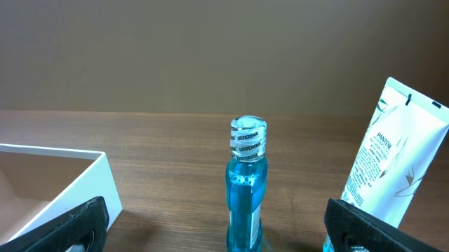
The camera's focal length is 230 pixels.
the tube vs the bottle closer to fingers = The bottle.
